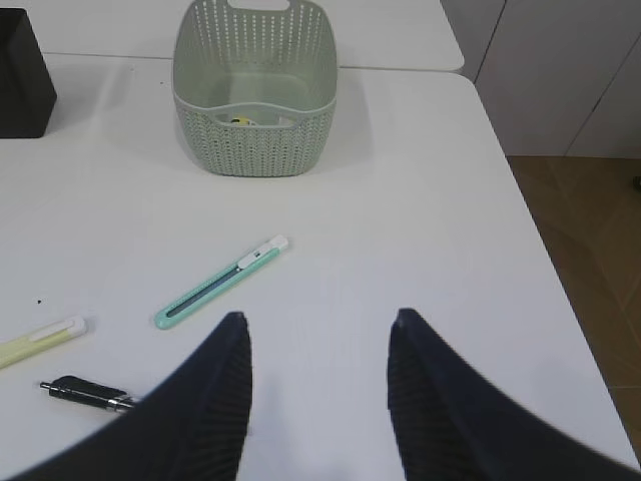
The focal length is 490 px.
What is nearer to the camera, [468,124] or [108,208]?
[108,208]

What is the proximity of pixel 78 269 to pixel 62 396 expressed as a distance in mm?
111

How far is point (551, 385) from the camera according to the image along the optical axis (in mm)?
378

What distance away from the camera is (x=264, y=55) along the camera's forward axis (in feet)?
1.941

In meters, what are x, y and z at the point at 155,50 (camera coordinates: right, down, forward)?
(-0.210, -0.216, 0.625)

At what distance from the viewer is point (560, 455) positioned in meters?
0.063

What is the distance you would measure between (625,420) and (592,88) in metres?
0.899

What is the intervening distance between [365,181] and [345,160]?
0.036 m

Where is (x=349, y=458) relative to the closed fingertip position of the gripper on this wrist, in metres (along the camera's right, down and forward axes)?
(0.019, 0.134, 0.213)

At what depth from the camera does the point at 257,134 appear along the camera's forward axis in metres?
0.435

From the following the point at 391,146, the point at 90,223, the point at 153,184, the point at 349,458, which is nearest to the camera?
the point at 349,458

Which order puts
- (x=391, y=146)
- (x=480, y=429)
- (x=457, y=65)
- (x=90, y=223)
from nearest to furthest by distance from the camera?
1. (x=480, y=429)
2. (x=90, y=223)
3. (x=391, y=146)
4. (x=457, y=65)

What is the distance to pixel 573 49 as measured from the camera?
52.22 inches

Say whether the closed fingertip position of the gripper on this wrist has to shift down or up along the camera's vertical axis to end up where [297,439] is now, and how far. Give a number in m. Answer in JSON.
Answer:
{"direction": "down", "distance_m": 0.123}

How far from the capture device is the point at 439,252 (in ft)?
1.482

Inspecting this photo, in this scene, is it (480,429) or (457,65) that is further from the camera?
(457,65)

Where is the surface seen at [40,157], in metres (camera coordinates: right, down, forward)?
(-0.277, -0.063, 0.488)

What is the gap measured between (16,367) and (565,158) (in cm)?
168.0

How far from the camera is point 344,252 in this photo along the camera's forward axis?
443mm

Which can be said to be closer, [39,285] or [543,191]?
[39,285]

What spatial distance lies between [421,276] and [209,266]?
184mm

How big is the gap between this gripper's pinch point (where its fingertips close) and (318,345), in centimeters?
27.1

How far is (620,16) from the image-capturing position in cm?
125.5

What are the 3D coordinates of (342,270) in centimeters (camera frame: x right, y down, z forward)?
(1.7, 4.2, 43.0)

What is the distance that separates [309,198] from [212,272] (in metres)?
0.122

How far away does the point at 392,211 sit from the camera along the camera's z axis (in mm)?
479

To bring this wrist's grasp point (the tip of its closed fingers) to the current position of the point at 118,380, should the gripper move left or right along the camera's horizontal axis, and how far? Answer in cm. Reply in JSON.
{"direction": "left", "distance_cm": 14.4}
